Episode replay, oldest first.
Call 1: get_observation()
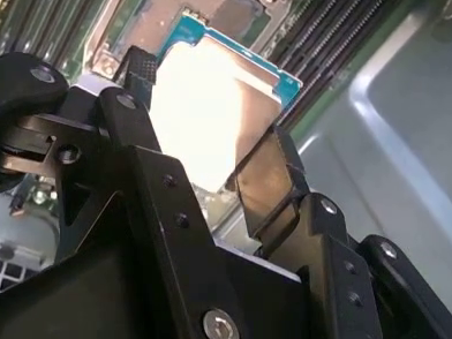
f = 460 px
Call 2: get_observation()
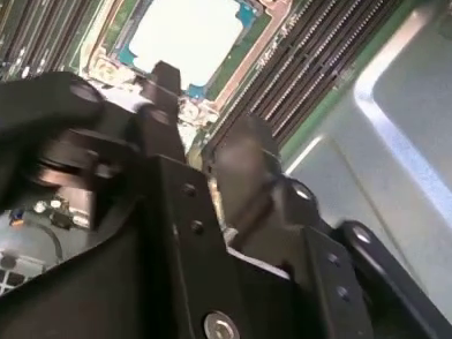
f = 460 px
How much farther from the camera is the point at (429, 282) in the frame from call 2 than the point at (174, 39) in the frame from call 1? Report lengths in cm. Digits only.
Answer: 3.5
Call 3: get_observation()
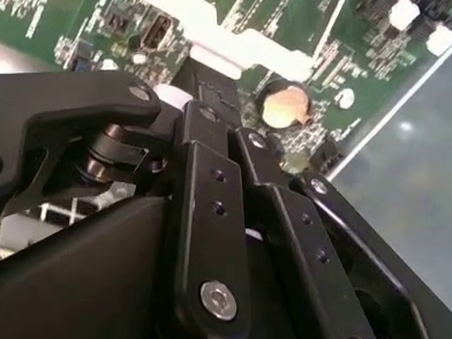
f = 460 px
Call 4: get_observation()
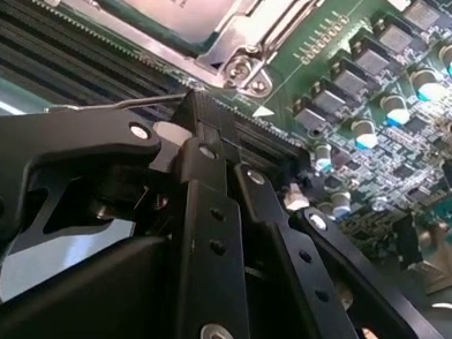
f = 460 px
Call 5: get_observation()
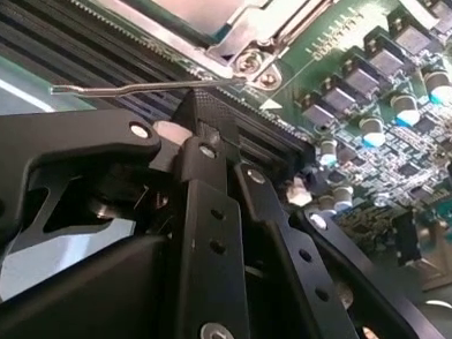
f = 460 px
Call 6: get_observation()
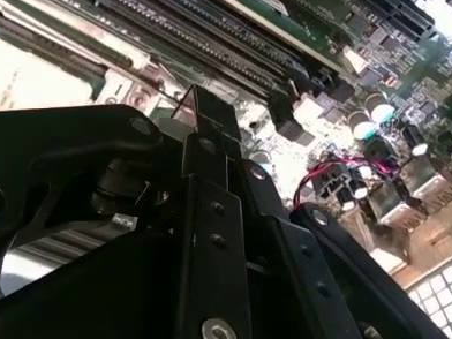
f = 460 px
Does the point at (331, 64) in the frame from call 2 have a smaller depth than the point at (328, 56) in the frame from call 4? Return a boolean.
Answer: false
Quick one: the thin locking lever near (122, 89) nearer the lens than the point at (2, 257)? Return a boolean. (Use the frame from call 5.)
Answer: false
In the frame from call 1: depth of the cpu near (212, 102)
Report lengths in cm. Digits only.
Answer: 14.6
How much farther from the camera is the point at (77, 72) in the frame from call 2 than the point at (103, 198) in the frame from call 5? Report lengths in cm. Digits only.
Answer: 10.6
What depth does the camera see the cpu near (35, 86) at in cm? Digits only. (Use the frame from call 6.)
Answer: 14.9
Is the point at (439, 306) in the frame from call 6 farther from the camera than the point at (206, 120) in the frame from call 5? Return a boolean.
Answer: true
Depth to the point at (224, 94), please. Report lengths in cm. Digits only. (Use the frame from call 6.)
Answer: 16.7
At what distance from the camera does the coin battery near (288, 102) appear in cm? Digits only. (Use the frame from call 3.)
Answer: 18.5
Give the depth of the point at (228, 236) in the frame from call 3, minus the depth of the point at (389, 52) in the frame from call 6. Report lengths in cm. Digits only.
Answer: -7.7
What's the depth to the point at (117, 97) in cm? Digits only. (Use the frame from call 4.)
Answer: 17.4
